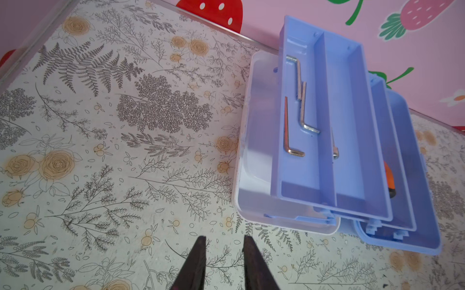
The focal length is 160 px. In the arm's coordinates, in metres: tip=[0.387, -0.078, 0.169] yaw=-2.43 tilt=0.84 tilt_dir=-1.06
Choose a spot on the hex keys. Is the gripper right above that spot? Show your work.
Hex keys: pixel (303, 109)
Spot straight below the gripper: (200, 228)
Error right in the image ≈ 0.107 m
Error up in the image ≈ 0.128 m
Image right, in the arm's axes = (cos(yaw), sin(yaw)) = (cos(-2.43), sin(-2.43)) = (-0.757, -0.653)
Image up, in the arm's axes = (-sin(yaw), cos(yaw)) = (0.653, -0.757)
Move = error right × image right + error up × image up = 0.107 × (-0.757, -0.653) + 0.128 × (0.653, -0.757) = (0.003, -0.167) m
New position = tip + move = (0.387, -0.078) + (0.003, -0.167) = (0.390, -0.245) m
Distance to move = √(0.003² + (-0.167)²) = 0.167 m
Lined up (within 0.02 m)? 0.167 ≥ 0.02, so no
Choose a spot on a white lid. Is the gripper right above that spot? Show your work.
White lid: pixel (253, 176)
Spot straight below the gripper: (200, 228)
Error right in the image ≈ 0.086 m
Error up in the image ≈ 0.075 m
Image right, in the arm's axes = (cos(yaw), sin(yaw)) = (cos(-2.43), sin(-2.43)) = (-0.757, -0.653)
Image up, in the arm's axes = (-sin(yaw), cos(yaw)) = (0.653, -0.757)
Move = error right × image right + error up × image up = 0.086 × (-0.757, -0.653) + 0.075 × (0.653, -0.757) = (-0.016, -0.113) m
New position = tip + move = (0.387, -0.078) + (-0.016, -0.113) = (0.371, -0.191) m
Distance to move = √((-0.016)² + (-0.113)²) = 0.114 m
Lined up (within 0.02 m)? 0.114 ≥ 0.02, so no
